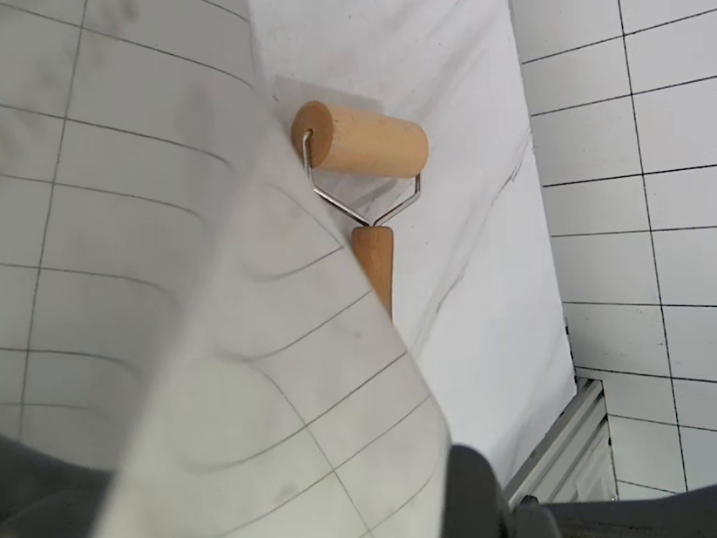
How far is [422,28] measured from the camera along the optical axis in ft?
1.607

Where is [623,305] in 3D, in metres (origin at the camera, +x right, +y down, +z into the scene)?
(0.308, 0.038, 0.660)

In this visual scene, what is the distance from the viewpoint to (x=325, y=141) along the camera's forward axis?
361 millimetres

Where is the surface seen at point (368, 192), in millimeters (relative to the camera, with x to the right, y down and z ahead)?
(10, -56, 438)

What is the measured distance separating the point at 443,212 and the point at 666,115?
259 mm

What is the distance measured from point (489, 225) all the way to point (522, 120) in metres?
0.139

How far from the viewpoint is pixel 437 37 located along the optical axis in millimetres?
507

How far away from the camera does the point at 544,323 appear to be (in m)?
0.665

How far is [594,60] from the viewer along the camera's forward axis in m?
0.580

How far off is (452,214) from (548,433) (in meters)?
0.287

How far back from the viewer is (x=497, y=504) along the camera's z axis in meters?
0.091

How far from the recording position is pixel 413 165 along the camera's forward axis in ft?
1.402

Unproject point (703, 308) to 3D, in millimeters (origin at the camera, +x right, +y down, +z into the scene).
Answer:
(372, 38, 605)

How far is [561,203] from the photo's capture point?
65.9 cm

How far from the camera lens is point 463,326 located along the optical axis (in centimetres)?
53.7
